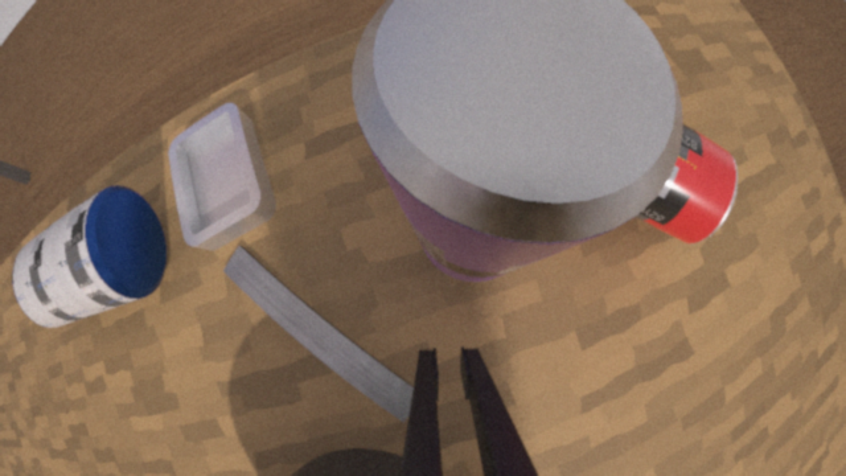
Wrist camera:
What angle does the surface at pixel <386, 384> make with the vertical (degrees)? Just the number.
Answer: 90
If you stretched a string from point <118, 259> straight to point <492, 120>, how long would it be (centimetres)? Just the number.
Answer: 19.4
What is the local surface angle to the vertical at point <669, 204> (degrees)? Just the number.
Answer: 33
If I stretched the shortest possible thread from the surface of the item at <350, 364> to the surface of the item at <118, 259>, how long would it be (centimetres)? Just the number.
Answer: 4.4
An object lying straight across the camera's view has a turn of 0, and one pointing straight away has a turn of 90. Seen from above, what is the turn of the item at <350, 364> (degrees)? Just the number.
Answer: 36
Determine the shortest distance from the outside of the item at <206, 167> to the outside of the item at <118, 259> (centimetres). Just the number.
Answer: 2.2
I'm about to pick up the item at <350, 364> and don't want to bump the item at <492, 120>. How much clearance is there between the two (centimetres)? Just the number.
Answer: 5.4
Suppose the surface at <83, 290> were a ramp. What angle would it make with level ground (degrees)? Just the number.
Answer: 49
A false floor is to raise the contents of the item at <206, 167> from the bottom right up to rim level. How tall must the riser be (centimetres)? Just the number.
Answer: 1.2
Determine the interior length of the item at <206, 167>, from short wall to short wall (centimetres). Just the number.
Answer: 6.2
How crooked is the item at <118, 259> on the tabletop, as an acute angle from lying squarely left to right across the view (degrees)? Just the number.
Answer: 15
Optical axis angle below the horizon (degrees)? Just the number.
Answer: 80
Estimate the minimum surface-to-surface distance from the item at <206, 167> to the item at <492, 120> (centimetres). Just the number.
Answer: 8.0
